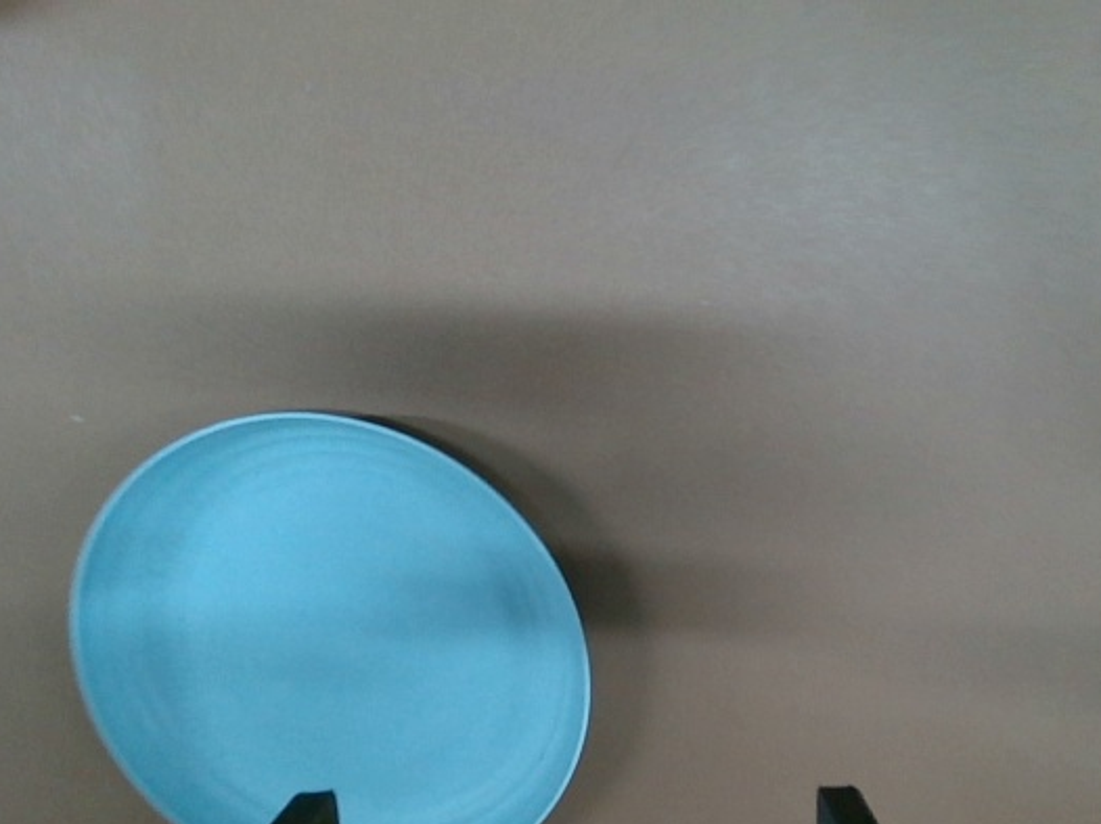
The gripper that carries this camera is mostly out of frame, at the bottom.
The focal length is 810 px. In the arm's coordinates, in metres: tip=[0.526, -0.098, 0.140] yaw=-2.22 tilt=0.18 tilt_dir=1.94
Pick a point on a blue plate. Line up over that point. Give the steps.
Blue plate: pixel (317, 607)
Going straight down, the gripper lands at: (638, 563)
Offset right in the image ≈ -0.127 m
Offset up in the image ≈ -0.021 m
Image right, in the arm's axes = (cos(yaw), sin(yaw)) = (cos(-2.22), sin(-2.22)) = (-0.605, -0.797)
Image up, in the arm's axes = (-sin(yaw), cos(yaw)) = (0.797, -0.605)
Move = offset right × image right + offset up × image up = -0.127 × (-0.605, -0.797) + (-0.021) × (0.797, -0.605) = (0.060, 0.114) m
New position = tip + move = (0.526, -0.098) + (0.060, 0.114) = (0.586, 0.016) m
Distance to move = √(0.060² + 0.114²) = 0.129 m
Lined up before moving (within 0.02 m)? 0.129 ≥ 0.02, so no
